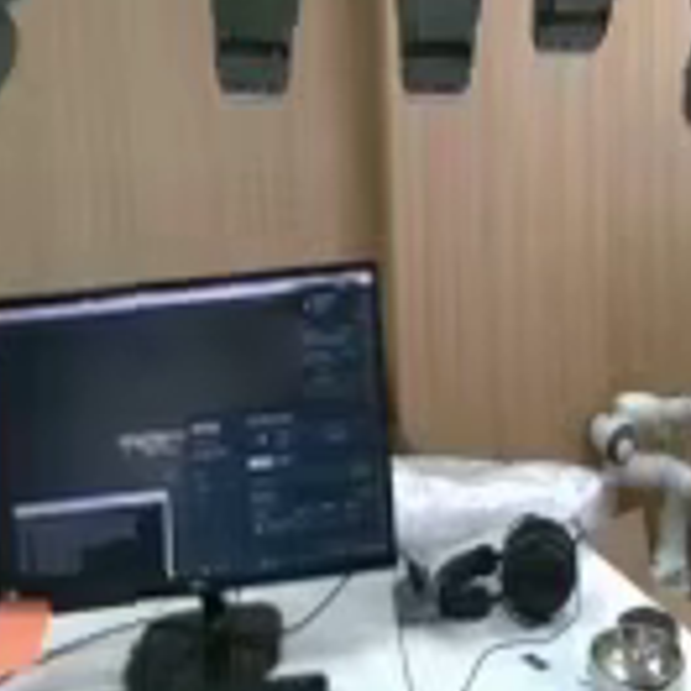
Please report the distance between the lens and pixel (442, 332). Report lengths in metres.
2.662 m
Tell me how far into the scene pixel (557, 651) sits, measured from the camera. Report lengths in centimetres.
94.9 cm
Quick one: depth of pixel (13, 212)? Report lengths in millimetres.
2556 mm
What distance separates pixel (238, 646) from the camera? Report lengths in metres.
1.014 m
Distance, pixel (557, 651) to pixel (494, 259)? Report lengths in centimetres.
185.0 cm
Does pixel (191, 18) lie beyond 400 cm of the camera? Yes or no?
no
